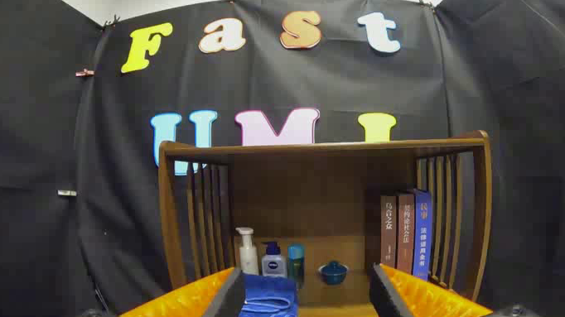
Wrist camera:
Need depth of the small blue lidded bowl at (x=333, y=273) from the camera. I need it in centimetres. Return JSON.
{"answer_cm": 60.1}
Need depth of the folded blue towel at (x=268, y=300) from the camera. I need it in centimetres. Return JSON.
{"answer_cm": 44.9}
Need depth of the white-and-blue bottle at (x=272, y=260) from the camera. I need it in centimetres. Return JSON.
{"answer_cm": 63.7}
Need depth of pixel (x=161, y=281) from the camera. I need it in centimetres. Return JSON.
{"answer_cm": 109.0}
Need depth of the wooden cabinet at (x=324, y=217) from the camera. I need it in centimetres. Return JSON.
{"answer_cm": 72.7}
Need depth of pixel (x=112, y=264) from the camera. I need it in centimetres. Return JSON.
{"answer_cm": 107.9}
